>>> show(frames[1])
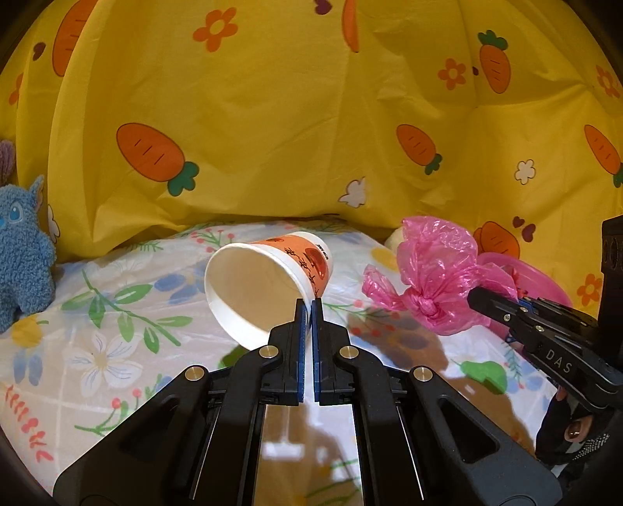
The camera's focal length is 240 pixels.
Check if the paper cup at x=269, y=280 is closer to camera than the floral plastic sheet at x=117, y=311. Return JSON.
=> {"value": true}
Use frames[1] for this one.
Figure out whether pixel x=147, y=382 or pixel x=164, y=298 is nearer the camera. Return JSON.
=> {"value": "pixel x=147, y=382"}
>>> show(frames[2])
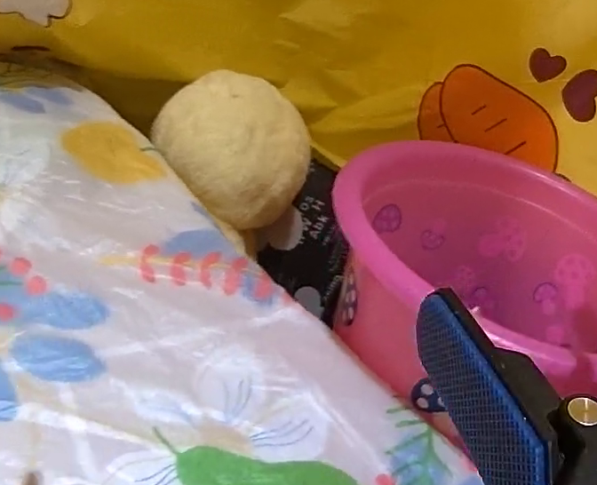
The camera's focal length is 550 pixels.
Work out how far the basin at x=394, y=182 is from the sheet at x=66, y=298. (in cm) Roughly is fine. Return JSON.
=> {"value_cm": 23}
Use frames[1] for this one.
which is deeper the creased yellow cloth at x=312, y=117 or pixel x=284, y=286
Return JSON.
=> {"value": "creased yellow cloth at x=312, y=117"}
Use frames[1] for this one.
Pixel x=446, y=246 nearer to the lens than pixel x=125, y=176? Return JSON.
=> {"value": true}
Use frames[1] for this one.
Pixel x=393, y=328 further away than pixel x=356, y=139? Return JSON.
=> {"value": false}
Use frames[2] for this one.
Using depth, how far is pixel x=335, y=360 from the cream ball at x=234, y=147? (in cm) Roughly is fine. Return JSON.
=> {"value_cm": 21}
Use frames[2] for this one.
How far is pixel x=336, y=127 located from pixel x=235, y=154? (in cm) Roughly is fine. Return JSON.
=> {"value_cm": 23}
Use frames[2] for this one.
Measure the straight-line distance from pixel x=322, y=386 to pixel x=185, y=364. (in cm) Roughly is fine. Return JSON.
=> {"value_cm": 7}
